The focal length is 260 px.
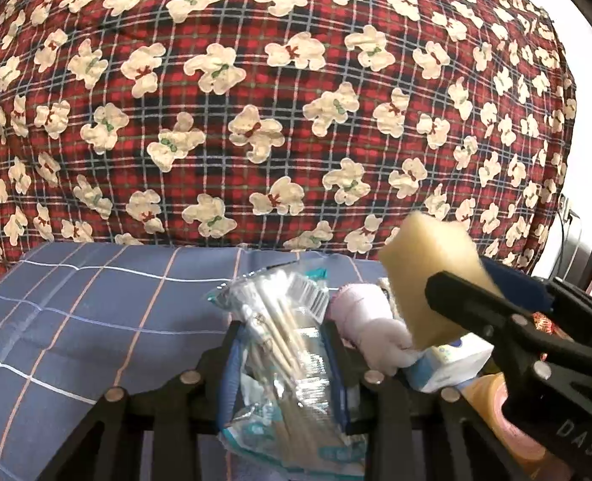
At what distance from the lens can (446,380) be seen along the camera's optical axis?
0.588 ft

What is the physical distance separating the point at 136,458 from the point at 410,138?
44.1cm

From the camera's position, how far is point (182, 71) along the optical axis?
245mm

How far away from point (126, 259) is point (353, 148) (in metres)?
0.35

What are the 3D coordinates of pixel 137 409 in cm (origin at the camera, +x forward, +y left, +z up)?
(5.7, 5.0, -5.2)

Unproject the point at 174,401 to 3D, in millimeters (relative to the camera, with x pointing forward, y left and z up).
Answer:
(60, 36, -47)

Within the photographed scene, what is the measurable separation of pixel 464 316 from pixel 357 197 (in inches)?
12.23

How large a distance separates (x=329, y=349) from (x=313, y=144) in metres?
0.29

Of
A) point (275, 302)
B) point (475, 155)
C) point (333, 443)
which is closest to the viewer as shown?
point (333, 443)

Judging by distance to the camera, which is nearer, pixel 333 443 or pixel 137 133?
pixel 333 443

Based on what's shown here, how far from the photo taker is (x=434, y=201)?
0.42m

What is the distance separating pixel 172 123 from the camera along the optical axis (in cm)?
27.4

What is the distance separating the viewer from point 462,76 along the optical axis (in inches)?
12.33

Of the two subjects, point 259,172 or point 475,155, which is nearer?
point 259,172

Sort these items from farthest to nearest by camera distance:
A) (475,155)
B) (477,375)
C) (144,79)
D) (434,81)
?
(475,155), (434,81), (144,79), (477,375)

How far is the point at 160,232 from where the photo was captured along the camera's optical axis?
34.7 cm

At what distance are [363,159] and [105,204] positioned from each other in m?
0.38

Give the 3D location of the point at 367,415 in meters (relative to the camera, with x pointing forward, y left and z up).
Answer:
(0.063, -0.022, -0.052)

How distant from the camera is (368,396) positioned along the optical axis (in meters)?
0.07

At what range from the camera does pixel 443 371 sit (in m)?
0.17

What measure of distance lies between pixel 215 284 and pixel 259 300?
0.20m

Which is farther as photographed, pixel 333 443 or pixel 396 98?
pixel 396 98

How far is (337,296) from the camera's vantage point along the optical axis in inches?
9.47
